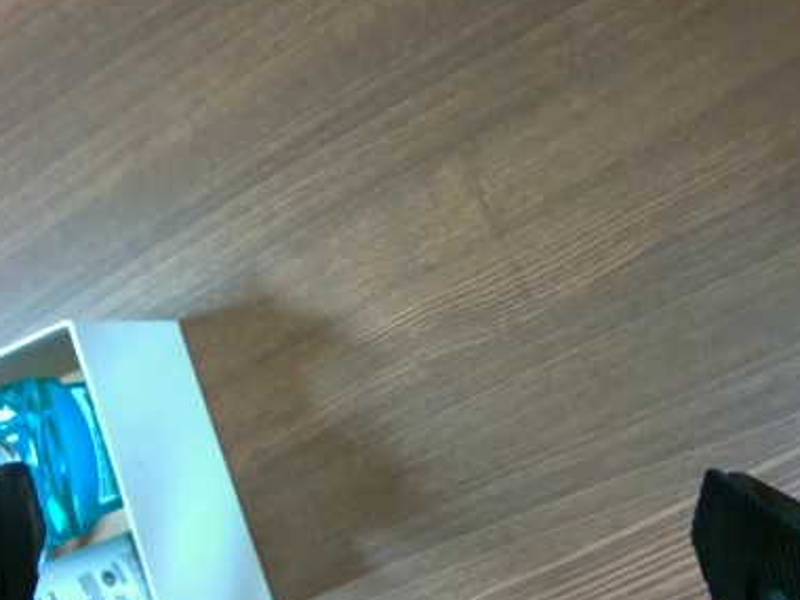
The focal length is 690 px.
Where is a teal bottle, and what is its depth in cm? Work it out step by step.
Position in the image: (34, 415)
Endpoints: (19, 381), (82, 533)
Size in pixels = √((82 − 19)² + (533 − 381)²) = 165 px
Actual size ≈ 7.4 cm
Distance from the camera = focal length × actual size ÷ size in pixels = 690 × 7.4 ÷ 165 = 30.9 cm
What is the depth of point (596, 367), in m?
0.369
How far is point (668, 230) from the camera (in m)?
0.368
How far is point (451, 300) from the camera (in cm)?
39.2
